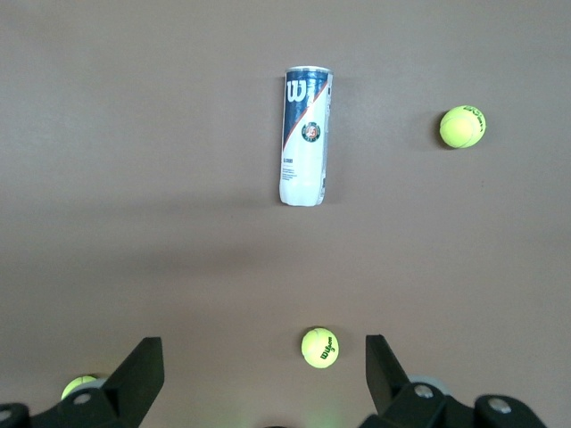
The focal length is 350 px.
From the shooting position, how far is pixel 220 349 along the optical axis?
0.671 m

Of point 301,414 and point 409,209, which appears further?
point 301,414

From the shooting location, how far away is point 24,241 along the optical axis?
62.7 cm

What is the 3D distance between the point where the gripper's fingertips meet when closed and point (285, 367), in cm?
57.0

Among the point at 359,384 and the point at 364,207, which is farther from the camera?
the point at 359,384

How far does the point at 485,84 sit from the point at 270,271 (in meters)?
0.492

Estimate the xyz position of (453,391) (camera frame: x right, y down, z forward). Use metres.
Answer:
(0.336, 0.357, 0.691)

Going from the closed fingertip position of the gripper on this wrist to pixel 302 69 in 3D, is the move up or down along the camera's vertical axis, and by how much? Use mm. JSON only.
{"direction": "up", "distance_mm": 274}

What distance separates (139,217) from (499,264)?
2.183 ft

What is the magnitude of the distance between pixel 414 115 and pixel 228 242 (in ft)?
1.287

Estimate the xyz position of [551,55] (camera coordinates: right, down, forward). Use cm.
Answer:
(43.5, -26.3, 56.4)

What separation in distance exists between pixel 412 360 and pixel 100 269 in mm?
625

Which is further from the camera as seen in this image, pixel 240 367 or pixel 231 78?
pixel 240 367

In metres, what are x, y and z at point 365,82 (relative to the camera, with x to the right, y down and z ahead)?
(0.130, -0.222, 0.575)

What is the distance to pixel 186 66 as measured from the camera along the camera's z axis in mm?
569

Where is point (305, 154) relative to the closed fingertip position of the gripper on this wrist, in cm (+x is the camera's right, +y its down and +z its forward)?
(3.8, -15.3, 36.5)

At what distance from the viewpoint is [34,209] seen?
2.018ft

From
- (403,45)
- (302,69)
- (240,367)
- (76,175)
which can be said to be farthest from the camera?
(240,367)

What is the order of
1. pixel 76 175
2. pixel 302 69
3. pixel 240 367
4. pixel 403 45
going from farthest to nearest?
pixel 240 367 > pixel 76 175 > pixel 403 45 > pixel 302 69

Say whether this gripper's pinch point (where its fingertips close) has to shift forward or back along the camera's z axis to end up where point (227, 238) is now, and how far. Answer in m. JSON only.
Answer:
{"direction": "forward", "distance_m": 0.464}

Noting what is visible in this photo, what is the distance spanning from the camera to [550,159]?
0.598 meters

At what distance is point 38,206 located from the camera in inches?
24.19

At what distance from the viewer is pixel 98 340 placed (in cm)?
66.7

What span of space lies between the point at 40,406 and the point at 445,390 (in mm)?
821

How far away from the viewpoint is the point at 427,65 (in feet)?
1.864

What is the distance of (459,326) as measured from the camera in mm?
662

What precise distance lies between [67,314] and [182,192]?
334 mm
